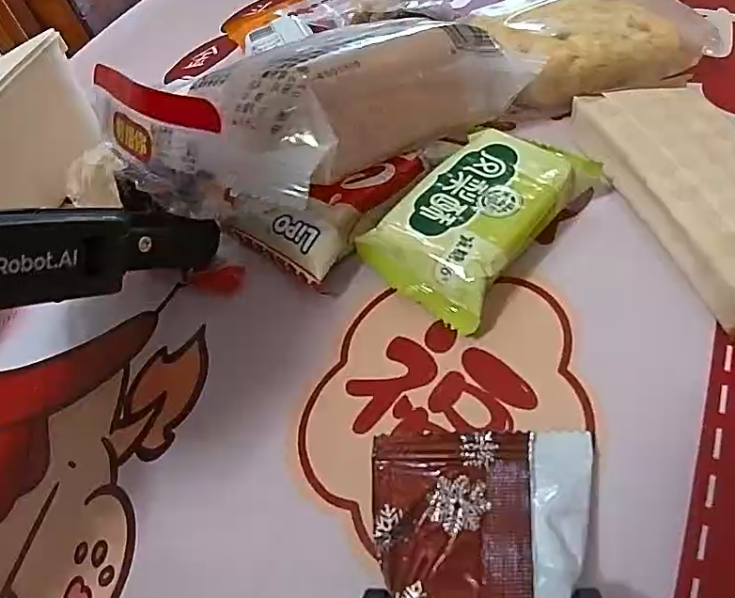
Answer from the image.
Query: Identify whichever of the point at column 110, row 281 and the point at column 519, row 75 lies farther from the camera.
Result: the point at column 519, row 75
Query: Find the depth of the point at column 659, row 203. Give it in inches. Round it.
Result: roughly 6 inches
Query: Quick one: how much further out is the point at column 30, row 385 than the point at column 92, row 272 (inches)? Round it.
Result: roughly 3 inches
